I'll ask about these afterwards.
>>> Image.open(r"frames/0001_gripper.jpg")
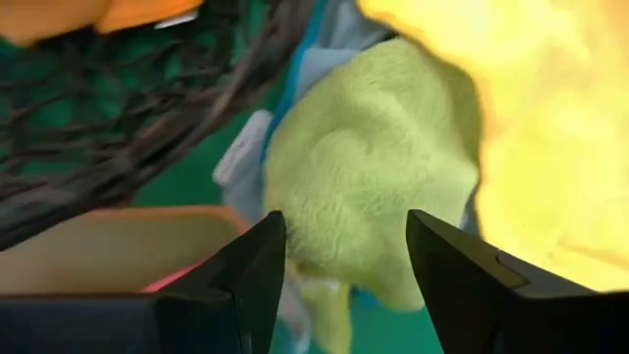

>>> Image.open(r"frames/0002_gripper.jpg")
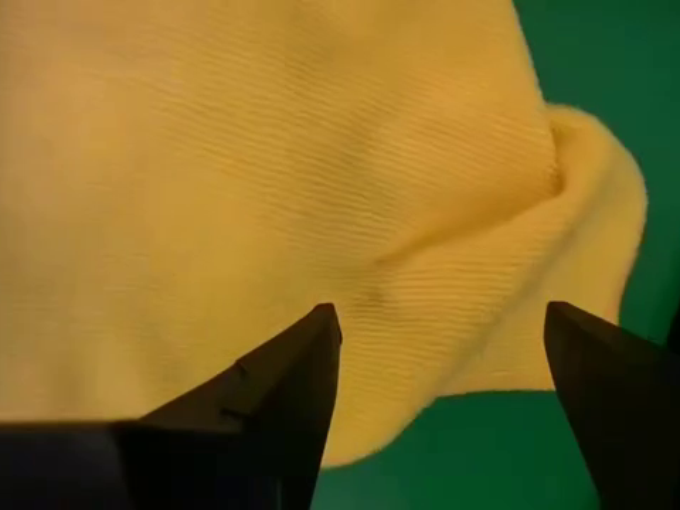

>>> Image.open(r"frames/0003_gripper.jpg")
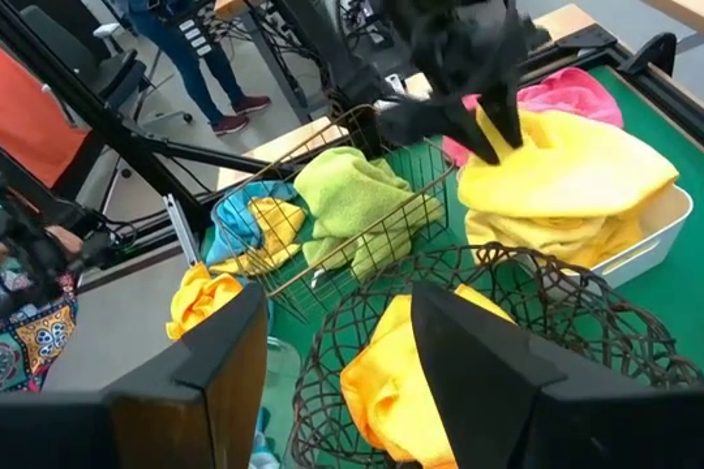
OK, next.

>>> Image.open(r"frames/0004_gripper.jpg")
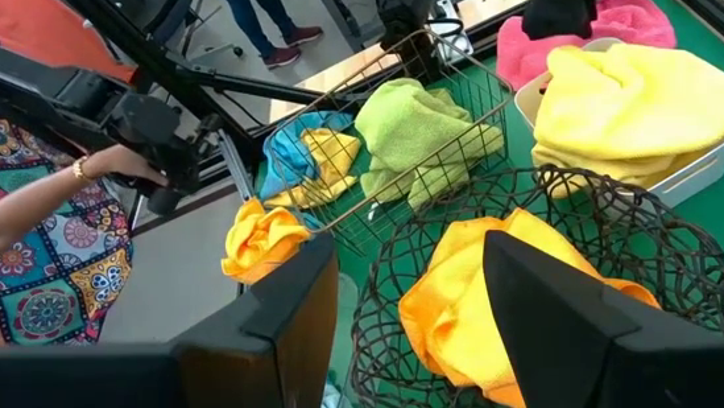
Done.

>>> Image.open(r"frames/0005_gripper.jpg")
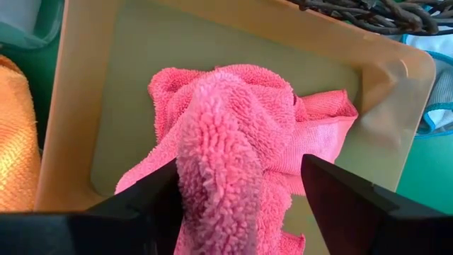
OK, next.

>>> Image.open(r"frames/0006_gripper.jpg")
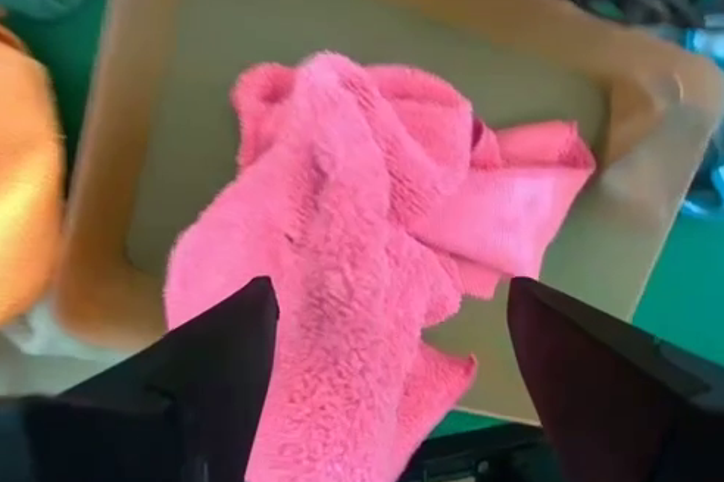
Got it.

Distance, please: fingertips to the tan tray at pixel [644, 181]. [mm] About 196 mm straight-line.
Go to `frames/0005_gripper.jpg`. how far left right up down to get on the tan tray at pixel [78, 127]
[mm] Just 112 mm to the left and 1 mm up.
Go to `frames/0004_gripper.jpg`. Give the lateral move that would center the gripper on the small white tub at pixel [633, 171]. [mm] 244 mm to the right, roughly.
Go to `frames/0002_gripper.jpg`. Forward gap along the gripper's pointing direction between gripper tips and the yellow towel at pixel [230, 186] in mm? Estimated 27 mm.
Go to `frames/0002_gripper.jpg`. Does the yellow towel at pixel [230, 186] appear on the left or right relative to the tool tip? Left, no doubt.
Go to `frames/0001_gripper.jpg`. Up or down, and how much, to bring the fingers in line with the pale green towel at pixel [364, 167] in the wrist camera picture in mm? That's 14 mm up, gripper frame.
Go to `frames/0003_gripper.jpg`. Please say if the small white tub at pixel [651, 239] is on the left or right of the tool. I'd say right.
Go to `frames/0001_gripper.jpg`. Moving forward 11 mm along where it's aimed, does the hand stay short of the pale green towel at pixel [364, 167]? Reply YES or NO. YES
